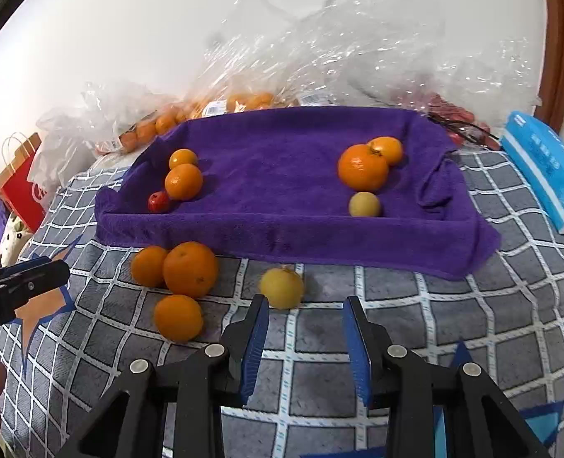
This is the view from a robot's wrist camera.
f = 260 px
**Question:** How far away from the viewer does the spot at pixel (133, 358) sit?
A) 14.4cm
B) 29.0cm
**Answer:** A

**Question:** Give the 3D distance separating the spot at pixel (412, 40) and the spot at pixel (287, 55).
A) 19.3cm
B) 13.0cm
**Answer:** A

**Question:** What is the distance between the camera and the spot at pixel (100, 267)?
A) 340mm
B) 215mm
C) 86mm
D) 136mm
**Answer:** B

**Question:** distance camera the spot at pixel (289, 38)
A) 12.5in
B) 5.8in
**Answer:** A

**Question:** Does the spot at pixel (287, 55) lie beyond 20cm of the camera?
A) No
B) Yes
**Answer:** B

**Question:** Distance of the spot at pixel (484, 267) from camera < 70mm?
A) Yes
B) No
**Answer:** B

